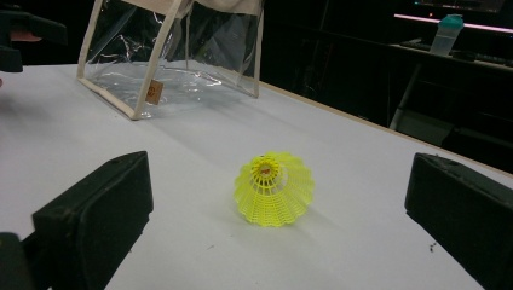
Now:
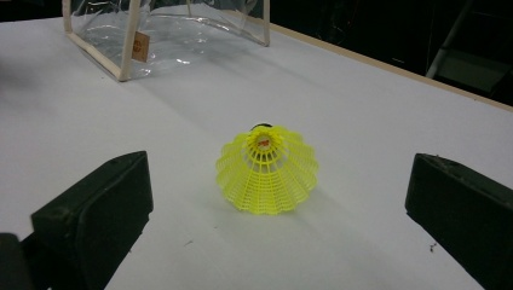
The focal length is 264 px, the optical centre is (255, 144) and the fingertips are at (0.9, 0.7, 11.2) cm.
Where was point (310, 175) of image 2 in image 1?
[307, 192]
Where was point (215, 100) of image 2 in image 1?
[218, 139]
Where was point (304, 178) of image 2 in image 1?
[302, 196]
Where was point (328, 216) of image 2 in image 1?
[322, 228]
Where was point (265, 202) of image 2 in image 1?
[270, 217]
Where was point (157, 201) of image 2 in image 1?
[180, 215]
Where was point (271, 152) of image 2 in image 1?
[271, 179]
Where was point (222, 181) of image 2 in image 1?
[237, 196]
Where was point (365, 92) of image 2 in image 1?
[342, 137]
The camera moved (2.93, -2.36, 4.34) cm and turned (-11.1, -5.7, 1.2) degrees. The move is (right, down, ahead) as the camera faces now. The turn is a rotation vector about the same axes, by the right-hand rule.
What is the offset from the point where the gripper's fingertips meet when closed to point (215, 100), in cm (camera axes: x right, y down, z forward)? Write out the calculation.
Match in image 1: (218, 139)
Lens distortion: small
Corrected for the turn = (218, 139) rotated by (11.1, 5.7, -1.2) degrees = (243, 88)
Parallax in x = 243 - 215 = 28 px
Pixels from centre = 243 - 255 = -12 px
Depth = (focal length × move right - pixels from centre × move ahead) / parallax = (264 × 2.93 - (-12) × 4.34) / 28 = (773.52 - (-52.08)) / 28 = 825.6 / 28 = 29.5 cm
Right of the camera = (x - centre x) × depth / focal length = (215 - 255) × 29.5 / 264 = -4.5 cm
Down from the camera = (y - centre y) × depth / focal length = (100 - 144) × 29.5 / 264 = -4.9 cm
Offset = (right, down, depth) - fingertips = (-4.5, -4.9, 29.5) - (0.9, 0.7, 11.2) = (-5.4, -5.6, 18.3) cm
Between the fingers? no
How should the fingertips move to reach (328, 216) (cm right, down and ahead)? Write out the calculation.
Match in image 1: (322, 228)
Lens distortion: small
Corrected for the turn = (322, 228) rotated by (11.1, 5.7, -1.2) degrees = (349, 174)
Parallax in y = 174 - 216 = -42 px
Pixels from centre = 174 - 144 = 30 px
Depth = (focal length × move down - pixels from centre × move ahead) / parallax = (264 × (-2.36) - 30 × 4.34) / (-42) = (-623.04 - 130.2) / (-42) = -753.24 / (-42) = 17.9 cm
Right of the camera = (x - centre x) × depth / focal length = (328 - 255) × 17.9 / 264 = 4.9 cm
Down from the camera = (y - centre y) × depth / focal length = (216 - 144) × 17.9 / 264 = 4.9 cm
Offset = (right, down, depth) - fingertips = (4.9, 4.9, 17.9) - (0.9, 0.7, 11.2) = (4.0, 4.2, 6.7) cm
Between the fingers? no
